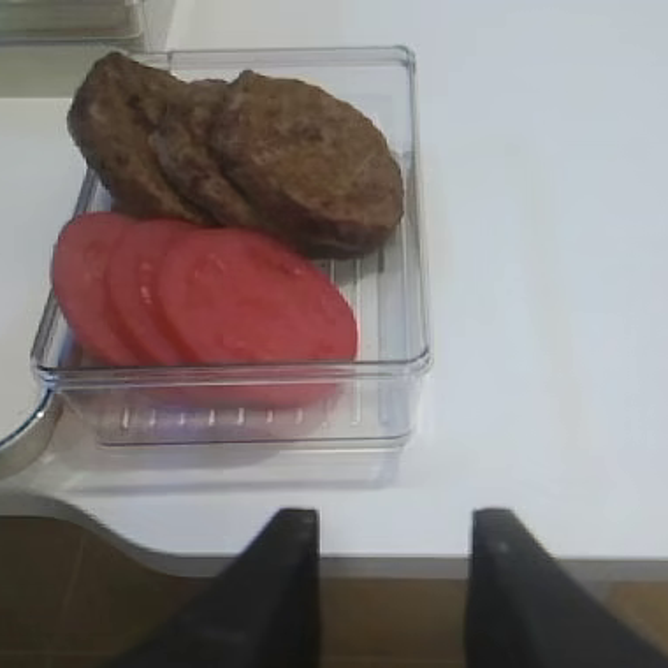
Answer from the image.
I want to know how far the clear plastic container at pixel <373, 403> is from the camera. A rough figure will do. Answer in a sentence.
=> The clear plastic container at pixel <373, 403> sits 0.34 metres from the camera.
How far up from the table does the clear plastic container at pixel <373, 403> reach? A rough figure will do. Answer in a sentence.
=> In this pose, the height of the clear plastic container at pixel <373, 403> is 0.05 metres.
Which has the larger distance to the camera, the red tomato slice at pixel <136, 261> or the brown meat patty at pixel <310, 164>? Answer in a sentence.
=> Out of the red tomato slice at pixel <136, 261> and the brown meat patty at pixel <310, 164>, the one further from the camera is the brown meat patty.
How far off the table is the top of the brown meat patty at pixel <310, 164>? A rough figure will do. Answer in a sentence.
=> The top of the brown meat patty at pixel <310, 164> is 0.06 metres above the table.
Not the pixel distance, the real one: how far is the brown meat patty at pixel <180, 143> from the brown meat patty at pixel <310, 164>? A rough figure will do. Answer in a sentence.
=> distance from the brown meat patty at pixel <180, 143> to the brown meat patty at pixel <310, 164> is roughly 0.05 metres
